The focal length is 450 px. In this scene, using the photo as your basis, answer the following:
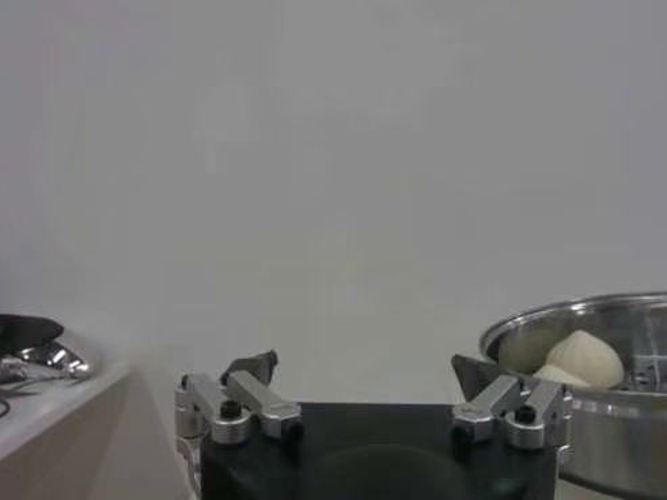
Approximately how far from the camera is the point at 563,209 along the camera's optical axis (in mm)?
648

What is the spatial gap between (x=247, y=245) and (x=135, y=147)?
22.5 centimetres

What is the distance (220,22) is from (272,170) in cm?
22.6

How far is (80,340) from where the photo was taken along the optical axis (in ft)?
2.28

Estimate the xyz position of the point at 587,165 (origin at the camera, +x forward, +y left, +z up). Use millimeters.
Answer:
(641, -374, 124)

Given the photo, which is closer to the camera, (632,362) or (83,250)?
(632,362)

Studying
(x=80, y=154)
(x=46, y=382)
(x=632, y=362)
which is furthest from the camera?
(x=80, y=154)

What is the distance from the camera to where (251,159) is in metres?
0.67

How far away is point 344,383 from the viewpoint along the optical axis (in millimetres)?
689

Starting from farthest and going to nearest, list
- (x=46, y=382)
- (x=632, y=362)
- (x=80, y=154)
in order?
(x=80, y=154), (x=46, y=382), (x=632, y=362)

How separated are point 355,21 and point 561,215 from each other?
41.3cm

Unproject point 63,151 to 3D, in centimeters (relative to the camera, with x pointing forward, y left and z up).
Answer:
(69.3, 41.3, 15.0)

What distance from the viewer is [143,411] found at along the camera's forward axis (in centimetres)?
71.6

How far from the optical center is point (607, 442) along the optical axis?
28.6 cm

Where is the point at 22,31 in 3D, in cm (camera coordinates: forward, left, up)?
(68.2, 46.7, 32.7)

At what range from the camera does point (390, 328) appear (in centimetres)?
67.7

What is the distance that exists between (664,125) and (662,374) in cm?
39.1

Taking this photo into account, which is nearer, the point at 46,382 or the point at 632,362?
the point at 632,362

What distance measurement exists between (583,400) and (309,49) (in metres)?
0.56

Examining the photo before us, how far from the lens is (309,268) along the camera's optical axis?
0.68 meters

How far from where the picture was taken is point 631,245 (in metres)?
0.65

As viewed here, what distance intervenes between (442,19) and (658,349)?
506mm

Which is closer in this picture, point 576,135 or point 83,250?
point 576,135
